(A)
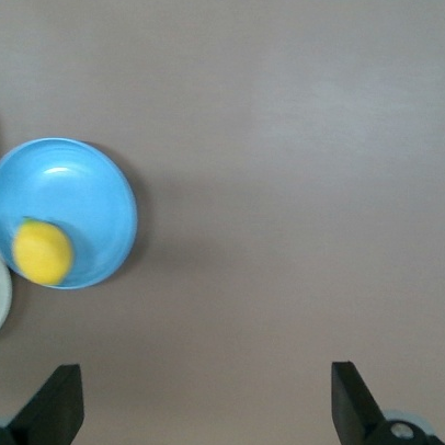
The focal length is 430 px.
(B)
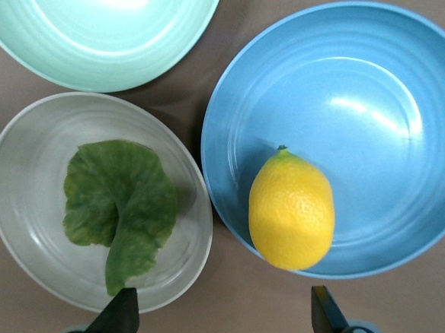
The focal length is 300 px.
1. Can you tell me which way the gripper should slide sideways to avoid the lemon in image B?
Left.
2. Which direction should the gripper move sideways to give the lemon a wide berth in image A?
Right.
